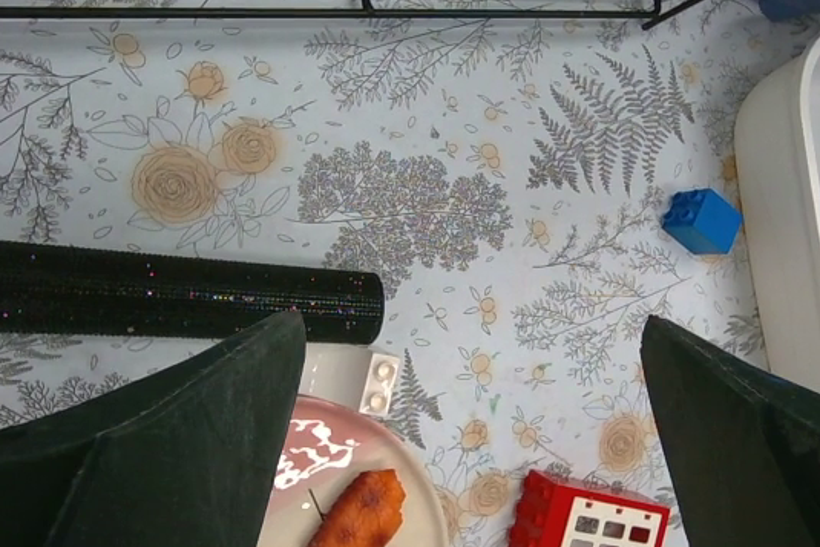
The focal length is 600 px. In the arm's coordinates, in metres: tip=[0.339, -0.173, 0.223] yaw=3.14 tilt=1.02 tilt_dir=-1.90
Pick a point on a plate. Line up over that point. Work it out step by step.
Plate: at (331, 443)
Spot straight below the gripper: (321, 311)
Gap right in the picture ≈ 0.012 m
Gap up in the picture ≈ -0.072 m
Picture right, in the arm's axes = (cos(yaw), sin(yaw)) = (cos(3.14), sin(3.14)) = (-1.000, 0.002)
Picture up, in the arm's axes = (-sin(yaw), cos(yaw)) = (-0.002, -1.000)
Move = gap right × picture right + gap up × picture up = 0.012 × (-1.000, 0.002) + (-0.072) × (-0.002, -1.000) = (-0.012, 0.072) m
New position = tip + move = (0.339, -0.173) + (-0.012, 0.072) = (0.327, -0.101) m
Distance to move = √((-0.012)² + 0.072²) = 0.073 m
Lined up already (within 0.02 m)? 0.073 ≥ 0.02, so no
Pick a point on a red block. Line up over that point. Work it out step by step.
Red block: at (584, 541)
Spot straight below the gripper: (321, 311)
Gap right in the picture ≈ 0.162 m
Gap up in the picture ≈ -0.143 m
Picture right, in the arm's axes = (cos(yaw), sin(yaw)) = (cos(3.14), sin(3.14)) = (-1.000, 0.002)
Picture up, in the arm's axes = (-sin(yaw), cos(yaw)) = (-0.002, -1.000)
Move = gap right × picture right + gap up × picture up = 0.162 × (-1.000, 0.002) + (-0.143) × (-0.002, -1.000) = (-0.162, 0.143) m
New position = tip + move = (0.339, -0.173) + (-0.162, 0.143) = (0.177, -0.030) m
Distance to move = √((-0.162)² + 0.143²) = 0.216 m
Lined up already (within 0.02 m)? 0.216 ≥ 0.02, so no
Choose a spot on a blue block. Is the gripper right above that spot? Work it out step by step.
Blue block: at (699, 219)
Spot straight below the gripper: (321, 311)
Gap right in the picture ≈ 0.254 m
Gap up in the picture ≈ 0.059 m
Picture right, in the arm's axes = (cos(yaw), sin(yaw)) = (cos(3.14), sin(3.14)) = (-1.000, 0.002)
Picture up, in the arm's axes = (-sin(yaw), cos(yaw)) = (-0.002, -1.000)
Move = gap right × picture right + gap up × picture up = 0.254 × (-1.000, 0.002) + 0.059 × (-0.002, -1.000) = (-0.254, -0.058) m
New position = tip + move = (0.339, -0.173) + (-0.254, -0.058) = (0.085, -0.231) m
Distance to move = √((-0.254)² + (-0.058)²) = 0.261 m
Lined up (within 0.02 m)? 0.261 ≥ 0.02, so no
